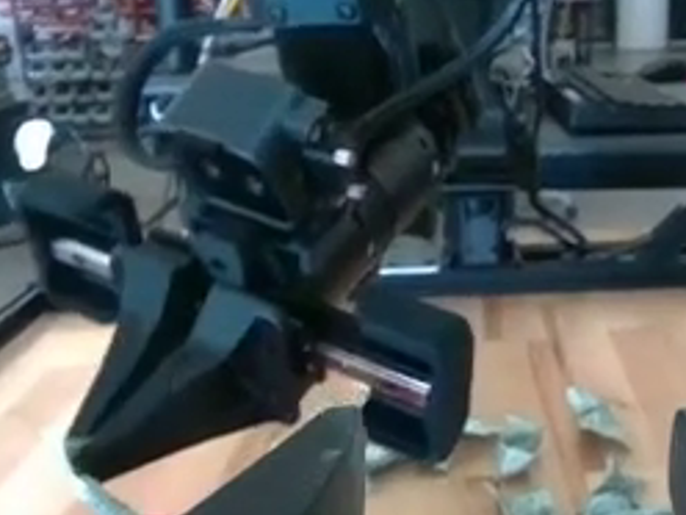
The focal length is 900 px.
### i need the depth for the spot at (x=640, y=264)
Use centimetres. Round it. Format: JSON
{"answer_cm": 68}

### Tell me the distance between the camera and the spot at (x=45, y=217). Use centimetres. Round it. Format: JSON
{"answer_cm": 35}

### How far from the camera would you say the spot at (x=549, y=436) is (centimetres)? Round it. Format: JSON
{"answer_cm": 47}

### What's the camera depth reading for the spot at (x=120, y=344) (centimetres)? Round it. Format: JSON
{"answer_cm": 31}

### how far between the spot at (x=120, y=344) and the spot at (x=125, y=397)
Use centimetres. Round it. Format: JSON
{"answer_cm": 2}

